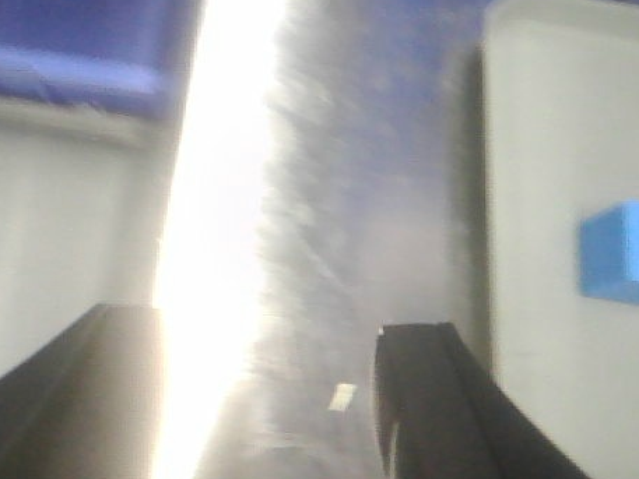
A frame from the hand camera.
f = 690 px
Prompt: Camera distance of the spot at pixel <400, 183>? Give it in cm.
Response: 30.8 centimeters

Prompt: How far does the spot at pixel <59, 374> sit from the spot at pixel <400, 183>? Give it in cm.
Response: 23.3 centimeters

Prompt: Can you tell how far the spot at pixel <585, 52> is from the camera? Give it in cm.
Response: 34.8 centimeters

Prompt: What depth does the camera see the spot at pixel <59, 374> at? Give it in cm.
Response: 9.0 centimeters

